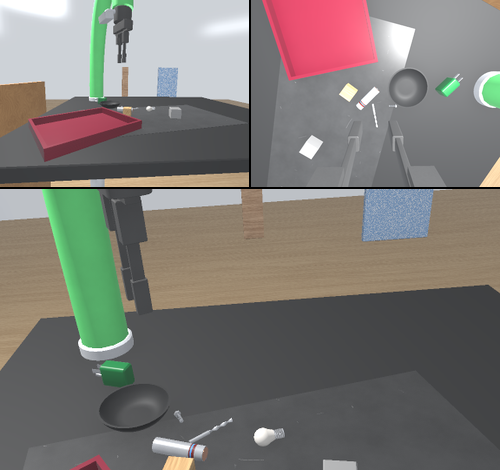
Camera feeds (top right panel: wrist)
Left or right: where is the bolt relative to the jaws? right
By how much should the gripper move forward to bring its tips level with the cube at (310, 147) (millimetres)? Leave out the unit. 159
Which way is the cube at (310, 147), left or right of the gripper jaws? left
